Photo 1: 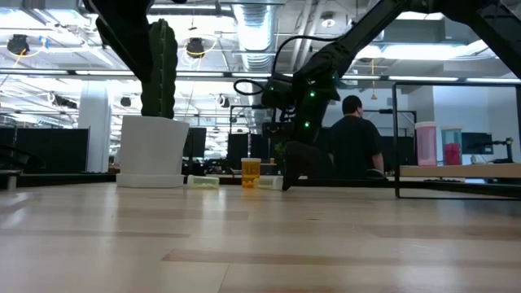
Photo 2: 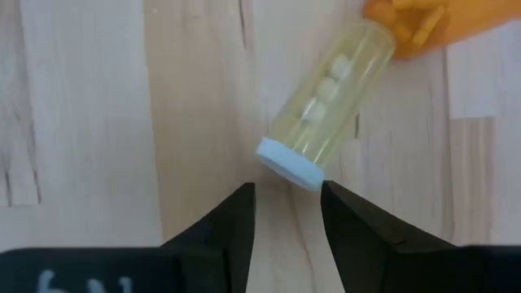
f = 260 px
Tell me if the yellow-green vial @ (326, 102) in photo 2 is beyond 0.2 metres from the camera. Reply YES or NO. NO
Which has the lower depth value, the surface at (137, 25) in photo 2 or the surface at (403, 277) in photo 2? The surface at (403, 277) in photo 2
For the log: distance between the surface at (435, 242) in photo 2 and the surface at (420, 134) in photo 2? About 0.072 metres
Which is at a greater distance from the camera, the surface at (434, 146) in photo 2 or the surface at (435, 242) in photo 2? The surface at (434, 146) in photo 2
